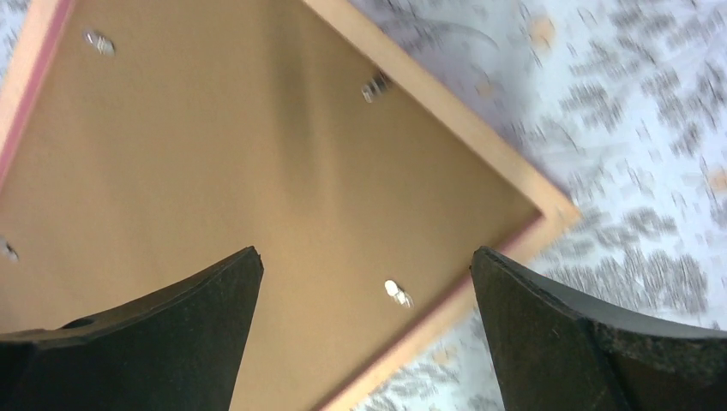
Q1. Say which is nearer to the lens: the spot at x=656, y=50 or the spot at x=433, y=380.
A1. The spot at x=656, y=50

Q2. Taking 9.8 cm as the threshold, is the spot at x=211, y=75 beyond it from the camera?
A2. Yes

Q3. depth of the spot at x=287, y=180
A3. 25.8 cm

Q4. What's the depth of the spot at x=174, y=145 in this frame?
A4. 26.1 cm

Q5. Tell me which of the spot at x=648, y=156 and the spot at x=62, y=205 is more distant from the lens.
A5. The spot at x=62, y=205

